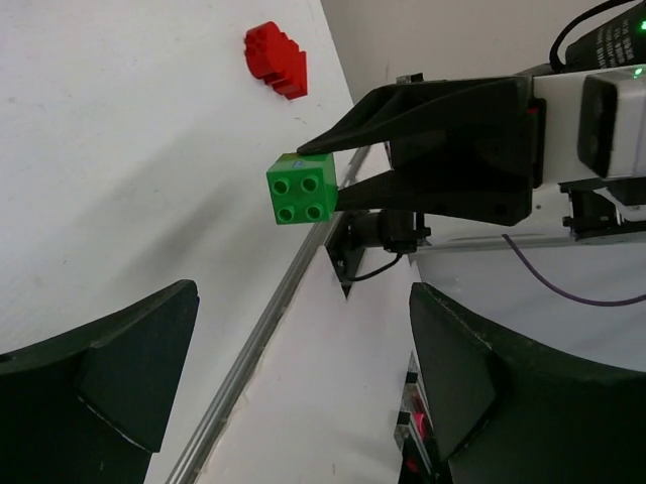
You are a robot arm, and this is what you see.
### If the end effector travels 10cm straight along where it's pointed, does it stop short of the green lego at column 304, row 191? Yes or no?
no

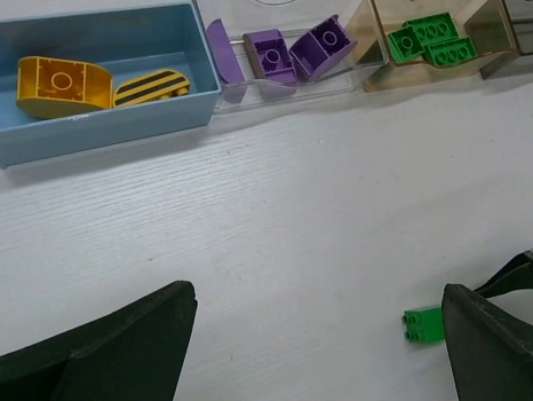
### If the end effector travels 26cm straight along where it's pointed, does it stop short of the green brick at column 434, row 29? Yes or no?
yes

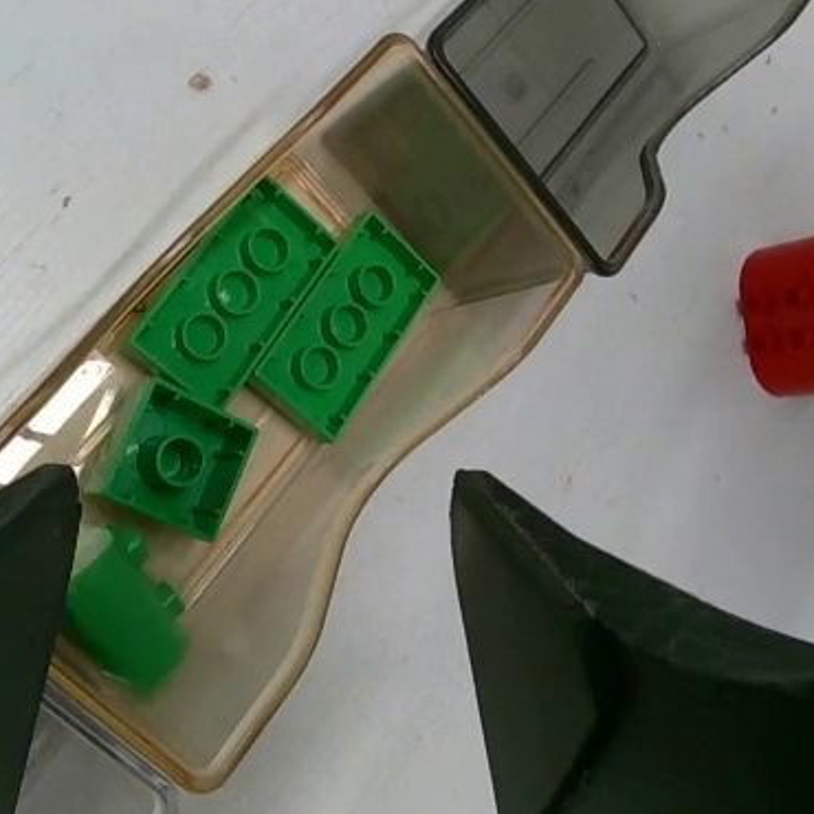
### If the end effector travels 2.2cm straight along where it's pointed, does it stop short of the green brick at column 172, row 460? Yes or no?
yes

